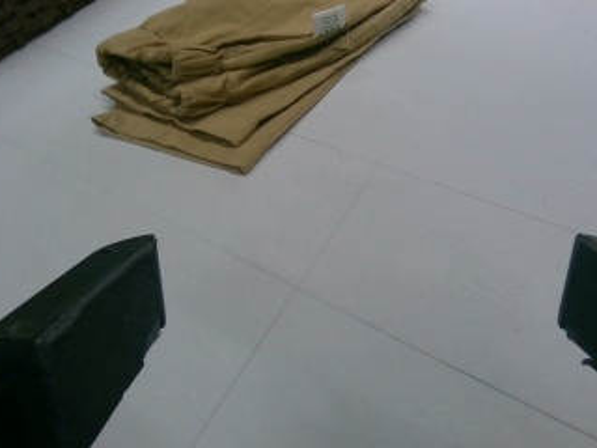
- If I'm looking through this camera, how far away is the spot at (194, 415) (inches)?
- 7.0 inches.
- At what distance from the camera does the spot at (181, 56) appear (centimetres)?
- 26.7 centimetres.
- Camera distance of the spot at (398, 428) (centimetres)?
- 16.4 centimetres.
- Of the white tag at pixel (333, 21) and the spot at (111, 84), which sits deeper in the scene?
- The spot at (111, 84).
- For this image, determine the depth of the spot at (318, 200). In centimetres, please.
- 23.7 centimetres.
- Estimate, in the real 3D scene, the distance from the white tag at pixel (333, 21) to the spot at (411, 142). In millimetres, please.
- 106 millimetres.
